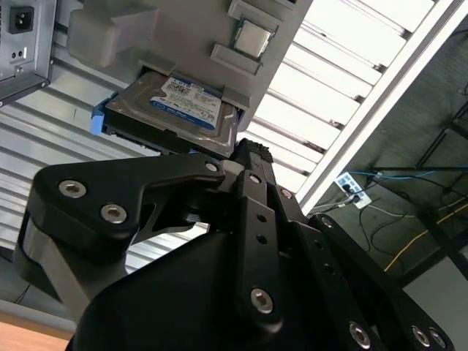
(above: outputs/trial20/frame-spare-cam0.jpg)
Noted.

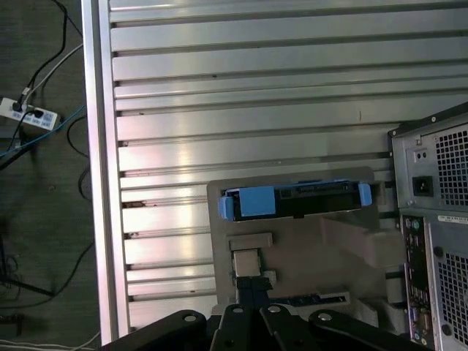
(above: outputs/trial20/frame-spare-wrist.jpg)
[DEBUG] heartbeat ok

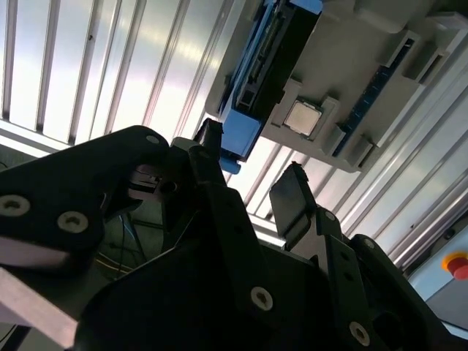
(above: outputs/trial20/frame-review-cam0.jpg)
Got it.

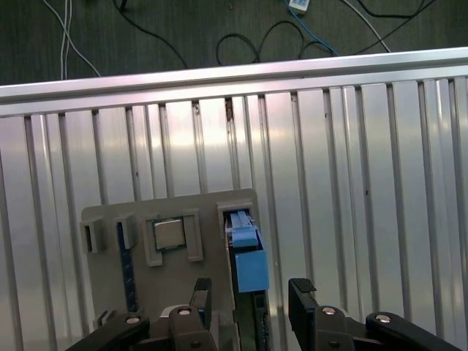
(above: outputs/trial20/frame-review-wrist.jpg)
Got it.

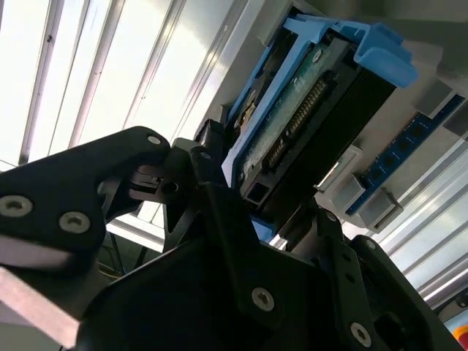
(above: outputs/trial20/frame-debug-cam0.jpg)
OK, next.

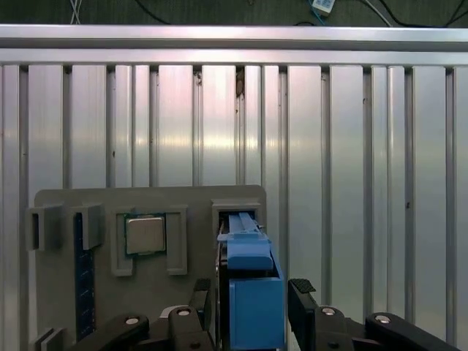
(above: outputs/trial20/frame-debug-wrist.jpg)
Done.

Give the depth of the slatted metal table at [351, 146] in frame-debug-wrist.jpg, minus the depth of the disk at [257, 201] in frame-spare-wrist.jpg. 2 inches
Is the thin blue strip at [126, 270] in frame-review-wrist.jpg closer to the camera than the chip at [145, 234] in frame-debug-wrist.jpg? No
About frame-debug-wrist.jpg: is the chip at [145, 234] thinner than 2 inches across Yes
